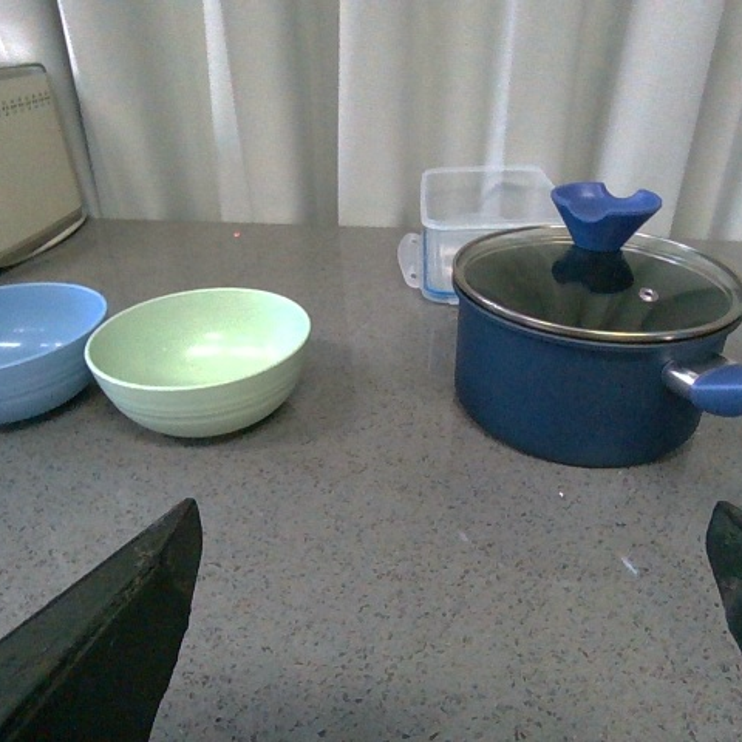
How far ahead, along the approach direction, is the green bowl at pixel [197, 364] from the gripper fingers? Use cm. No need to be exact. Around 30 centimetres to go.
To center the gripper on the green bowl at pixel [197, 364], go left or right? Left, as far as I can tell.
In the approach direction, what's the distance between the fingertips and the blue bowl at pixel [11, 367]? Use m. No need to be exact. 0.23 metres.
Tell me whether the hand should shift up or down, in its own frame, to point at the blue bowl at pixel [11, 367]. In the gripper frame, pointing straight at the blue bowl at pixel [11, 367] requires the gripper to move down.
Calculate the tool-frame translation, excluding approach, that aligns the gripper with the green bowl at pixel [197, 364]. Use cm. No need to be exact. It's 14 centimetres left and 14 centimetres down in the gripper's frame.
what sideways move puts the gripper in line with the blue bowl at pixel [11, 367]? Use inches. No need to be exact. From here, 9 inches left.
